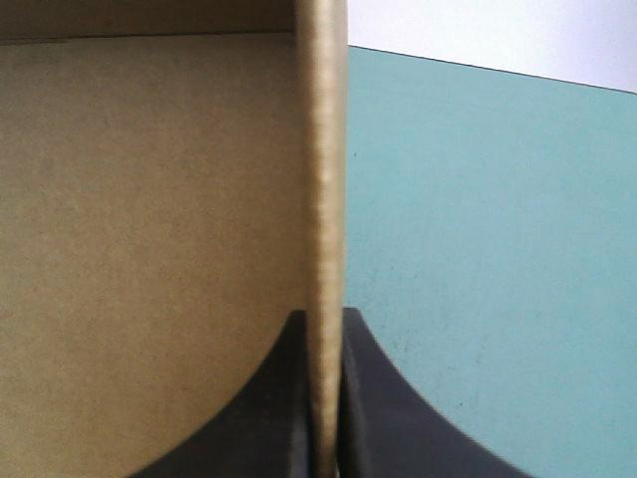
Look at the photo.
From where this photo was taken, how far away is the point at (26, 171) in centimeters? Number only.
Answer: 17.2
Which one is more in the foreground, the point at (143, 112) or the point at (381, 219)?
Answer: point at (143, 112)
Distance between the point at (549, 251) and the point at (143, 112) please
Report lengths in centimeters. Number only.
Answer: 40.7
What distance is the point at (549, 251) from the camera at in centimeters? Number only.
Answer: 46.0
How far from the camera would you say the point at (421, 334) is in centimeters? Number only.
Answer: 42.9
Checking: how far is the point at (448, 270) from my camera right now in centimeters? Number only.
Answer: 45.2
